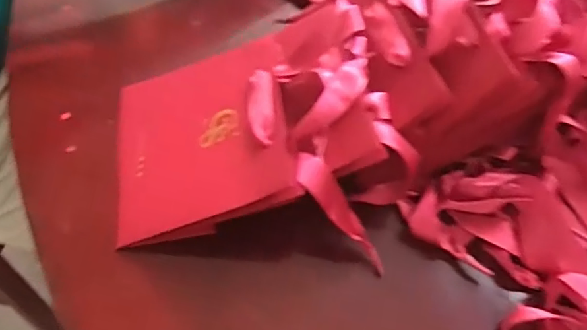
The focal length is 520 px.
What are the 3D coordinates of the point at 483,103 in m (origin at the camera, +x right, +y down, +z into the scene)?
(0.129, -0.041, 0.356)

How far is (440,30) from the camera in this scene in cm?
35.9

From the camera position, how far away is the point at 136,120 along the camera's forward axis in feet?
1.363

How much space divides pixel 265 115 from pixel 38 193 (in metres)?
0.183

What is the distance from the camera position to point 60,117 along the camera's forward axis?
420 mm

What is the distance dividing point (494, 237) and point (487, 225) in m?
0.011

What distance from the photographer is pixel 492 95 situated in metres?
0.352

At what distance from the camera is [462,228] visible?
38.3cm

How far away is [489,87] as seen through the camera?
35.1cm

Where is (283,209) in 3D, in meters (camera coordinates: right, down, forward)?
(-0.008, 0.035, 0.412)

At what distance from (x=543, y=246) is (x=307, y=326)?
17.5 centimetres

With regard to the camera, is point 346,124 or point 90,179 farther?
point 90,179

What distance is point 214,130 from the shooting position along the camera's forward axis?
1.257 ft

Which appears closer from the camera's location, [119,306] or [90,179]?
[119,306]

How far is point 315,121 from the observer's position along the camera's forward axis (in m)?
0.348

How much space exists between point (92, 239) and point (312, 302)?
16.2 centimetres

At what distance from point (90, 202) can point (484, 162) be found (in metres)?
0.306

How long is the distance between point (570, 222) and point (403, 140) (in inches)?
5.28

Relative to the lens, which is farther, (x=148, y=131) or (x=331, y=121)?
(x=148, y=131)

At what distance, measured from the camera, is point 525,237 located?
0.376m

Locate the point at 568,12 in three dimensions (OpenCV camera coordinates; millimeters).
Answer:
(208, -115, 397)
